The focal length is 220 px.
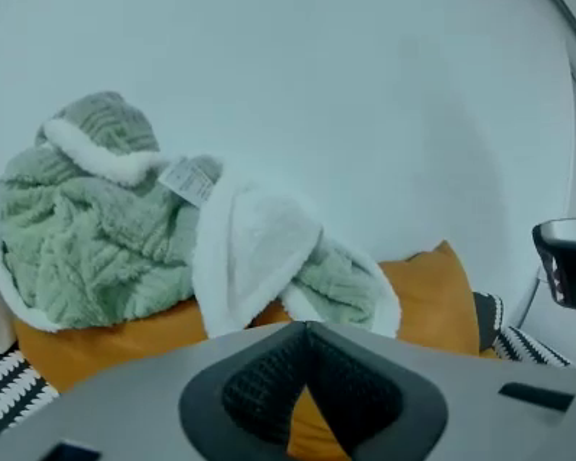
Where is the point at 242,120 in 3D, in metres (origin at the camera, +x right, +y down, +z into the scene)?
(-0.108, -0.253, 0.464)

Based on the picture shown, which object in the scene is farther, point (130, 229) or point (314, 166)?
point (314, 166)

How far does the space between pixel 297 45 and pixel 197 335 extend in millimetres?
653

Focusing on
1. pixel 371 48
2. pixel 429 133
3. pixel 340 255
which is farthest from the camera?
pixel 429 133

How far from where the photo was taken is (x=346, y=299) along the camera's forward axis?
37.4cm

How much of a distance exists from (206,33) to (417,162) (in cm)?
67.5

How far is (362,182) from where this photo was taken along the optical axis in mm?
541

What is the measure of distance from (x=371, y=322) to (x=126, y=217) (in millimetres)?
413

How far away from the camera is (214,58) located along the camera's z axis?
0.420 metres

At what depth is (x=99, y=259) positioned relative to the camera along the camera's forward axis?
0.228 m

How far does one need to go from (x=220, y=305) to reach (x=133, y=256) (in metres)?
0.124

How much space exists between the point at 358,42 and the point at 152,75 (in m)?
0.549

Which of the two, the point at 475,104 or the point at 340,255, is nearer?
the point at 340,255

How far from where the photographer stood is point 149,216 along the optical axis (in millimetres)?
257

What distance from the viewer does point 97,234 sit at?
239mm

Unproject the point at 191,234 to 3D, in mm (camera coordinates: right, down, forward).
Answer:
(-124, 7, 271)

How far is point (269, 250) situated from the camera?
301mm

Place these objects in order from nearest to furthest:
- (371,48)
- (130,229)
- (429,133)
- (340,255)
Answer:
(130,229)
(340,255)
(371,48)
(429,133)

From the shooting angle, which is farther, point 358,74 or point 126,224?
point 358,74

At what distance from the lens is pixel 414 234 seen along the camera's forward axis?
602 mm

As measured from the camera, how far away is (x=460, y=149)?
582mm

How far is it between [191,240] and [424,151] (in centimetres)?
65.5

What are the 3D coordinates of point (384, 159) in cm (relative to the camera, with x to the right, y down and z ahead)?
(26.1, -19.1, 53.9)
